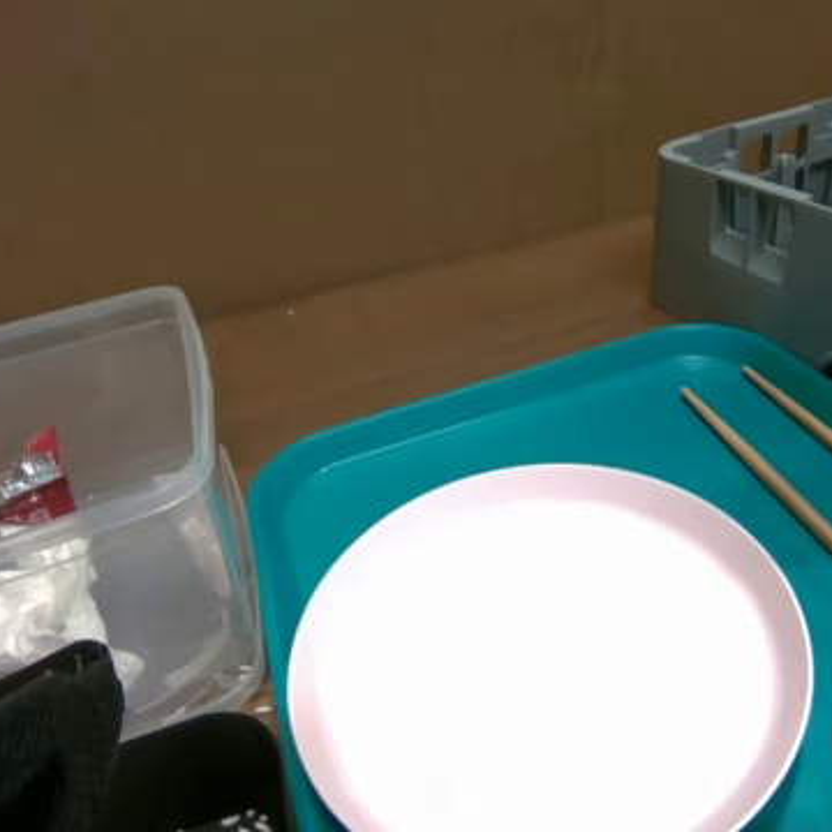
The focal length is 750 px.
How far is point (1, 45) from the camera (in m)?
0.464
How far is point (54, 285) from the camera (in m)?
0.545
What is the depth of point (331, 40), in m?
0.520
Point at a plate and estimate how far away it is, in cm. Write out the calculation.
Pixel: (551, 680)
Endpoints: (294, 648), (810, 648)
Apparent span = 810 − 294 = 516 px
True span ≈ 18.4 cm
Depth = focal length × true span ÷ apparent span = 750 × 18.4 ÷ 516 = 26.7 cm
